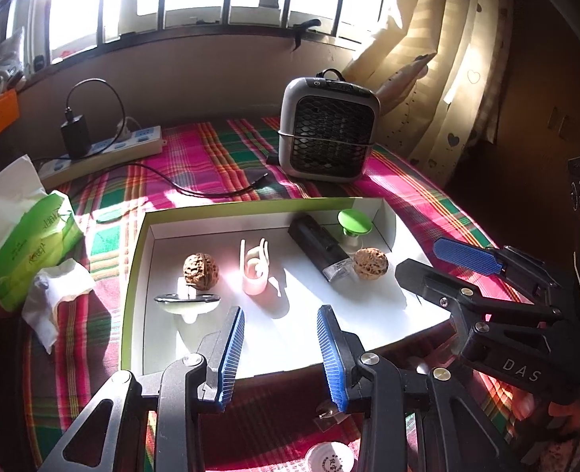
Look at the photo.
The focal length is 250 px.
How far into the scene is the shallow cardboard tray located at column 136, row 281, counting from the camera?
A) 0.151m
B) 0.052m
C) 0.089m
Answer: A
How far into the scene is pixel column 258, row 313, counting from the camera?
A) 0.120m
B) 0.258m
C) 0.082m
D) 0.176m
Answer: D
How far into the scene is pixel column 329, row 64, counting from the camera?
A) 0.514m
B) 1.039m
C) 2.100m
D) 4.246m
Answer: A
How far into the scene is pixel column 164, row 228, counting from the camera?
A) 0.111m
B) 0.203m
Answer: B
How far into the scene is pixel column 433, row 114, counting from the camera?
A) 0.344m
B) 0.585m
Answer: B
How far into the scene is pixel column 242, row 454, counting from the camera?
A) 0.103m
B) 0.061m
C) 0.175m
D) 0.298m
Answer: A
